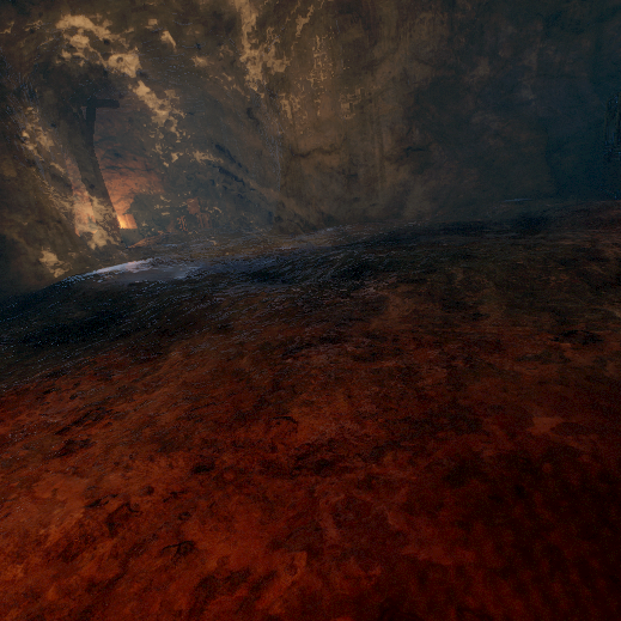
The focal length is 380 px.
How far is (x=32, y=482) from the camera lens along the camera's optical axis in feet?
4.74

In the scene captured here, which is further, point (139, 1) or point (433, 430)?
point (139, 1)

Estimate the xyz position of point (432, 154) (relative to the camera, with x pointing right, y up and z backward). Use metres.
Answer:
(2.94, 3.72, -9.21)

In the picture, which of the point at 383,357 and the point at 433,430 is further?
the point at 383,357

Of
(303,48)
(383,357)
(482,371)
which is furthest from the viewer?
(303,48)

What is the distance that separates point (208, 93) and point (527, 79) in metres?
9.35

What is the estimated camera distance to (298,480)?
1218 millimetres

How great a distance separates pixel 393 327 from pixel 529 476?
4.20ft

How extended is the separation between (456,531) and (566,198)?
28.4 ft

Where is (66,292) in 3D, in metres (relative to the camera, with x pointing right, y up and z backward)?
(-3.22, 0.23, -5.12)

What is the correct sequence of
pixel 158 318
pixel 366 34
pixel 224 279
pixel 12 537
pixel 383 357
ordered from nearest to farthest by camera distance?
pixel 12 537 → pixel 383 357 → pixel 158 318 → pixel 224 279 → pixel 366 34

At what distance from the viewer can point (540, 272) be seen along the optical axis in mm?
2711

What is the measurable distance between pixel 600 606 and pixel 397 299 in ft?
6.58

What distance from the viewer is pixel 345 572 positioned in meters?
0.89

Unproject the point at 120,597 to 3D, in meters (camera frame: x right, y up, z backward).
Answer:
(-0.46, -0.70, -0.93)

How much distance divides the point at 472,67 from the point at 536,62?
58.0 inches

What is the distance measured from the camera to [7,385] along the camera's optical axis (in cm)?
239

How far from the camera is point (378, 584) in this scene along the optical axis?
0.84 m

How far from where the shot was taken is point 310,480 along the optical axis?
3.96ft

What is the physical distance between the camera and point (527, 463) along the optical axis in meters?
1.13

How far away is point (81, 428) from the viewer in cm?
176

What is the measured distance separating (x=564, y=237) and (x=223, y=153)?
38.8 feet
